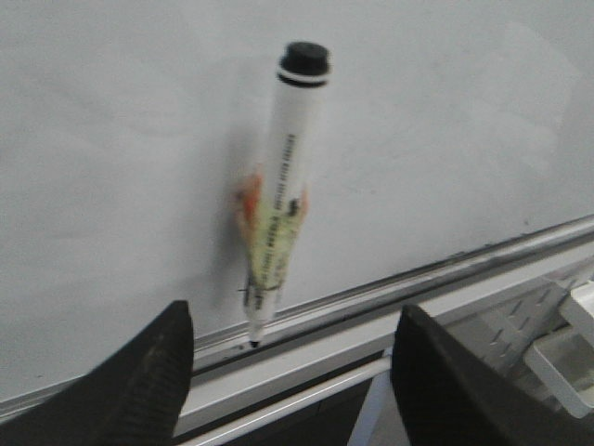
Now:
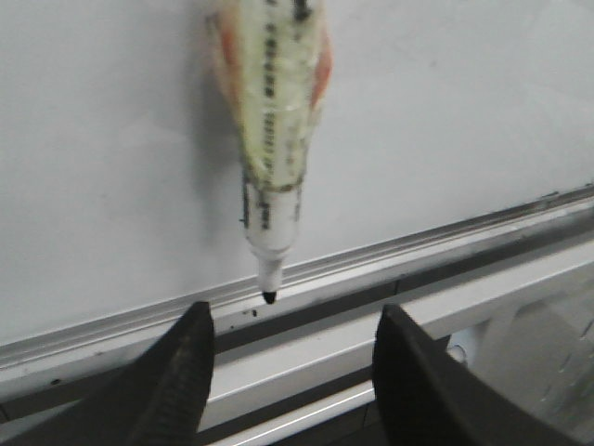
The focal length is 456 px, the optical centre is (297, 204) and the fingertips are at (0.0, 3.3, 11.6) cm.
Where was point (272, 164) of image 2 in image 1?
[266, 277]
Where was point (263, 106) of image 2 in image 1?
[265, 250]
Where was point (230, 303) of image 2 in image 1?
[224, 341]
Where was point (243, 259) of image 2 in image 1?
[239, 313]
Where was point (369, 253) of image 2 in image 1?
[324, 302]
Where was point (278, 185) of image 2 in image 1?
[268, 287]
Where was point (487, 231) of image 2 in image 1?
[409, 281]
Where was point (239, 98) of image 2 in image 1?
[252, 243]
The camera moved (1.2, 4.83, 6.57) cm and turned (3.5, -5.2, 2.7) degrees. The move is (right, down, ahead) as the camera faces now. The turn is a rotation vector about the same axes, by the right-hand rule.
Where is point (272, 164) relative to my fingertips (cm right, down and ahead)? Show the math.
Same point in image 1: (266, 277)
Lens distortion: small
Corrected for the turn = (266, 277) rotated by (-3.5, 5.2, -2.7) degrees = (311, 306)
Shift in y = 306 - 164 = 142 px
Pixels from centre = 306 - 204 = 102 px
Depth = (focal length * move down - pixels from centre * move ahead) / shift = (456 * 4.83 - 102 * 6.57) / 142 = (2202.48 - 670.14) / 142 = 1532.34 / 142 = 10.8 cm
Right of the camera = (x - centre x) * depth / focal length = (272 - 297) * 10.8 / 456 = -0.6 cm
Down from the camera = (y - centre y) * depth / focal length = (164 - 204) * 10.8 / 456 = -0.9 cm
Offset = (right, down, depth) - fingertips = (-0.6, -0.9, 10.8) - (0.0, 3.3, 11.6) = (-0.6, -4.2, -0.8) cm
If I closed now, would that point be between the fingertips? no
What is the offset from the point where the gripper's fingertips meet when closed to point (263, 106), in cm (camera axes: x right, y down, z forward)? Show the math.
Same point in image 1: (265, 250)
Lens distortion: small
Corrected for the turn = (265, 250) rotated by (-3.5, 5.2, -2.7) degrees = (309, 279)
Shift in y = 279 - 106 = 173 px
Pixels from centre = 279 - 204 = 75 px
Depth = (focal length * move down - pixels from centre * move ahead) / shift = (456 * 4.83 - 75 * 6.57) / 173 = (2202.48 - 492.75) / 173 = 1709.73 / 173 = 9.9 cm
Right of the camera = (x - centre x) * depth / focal length = (263 - 297) * 9.9 / 456 = -0.7 cm
Down from the camera = (y - centre y) * depth / focal length = (106 - 204) * 9.9 / 456 = -2.1 cm
Offset = (right, down, depth) - fingertips = (-0.7, -2.1, 9.9) - (0.0, 3.3, 11.6) = (-0.7, -5.4, -1.7) cm
If I closed now, would that point be between the fingertips? no
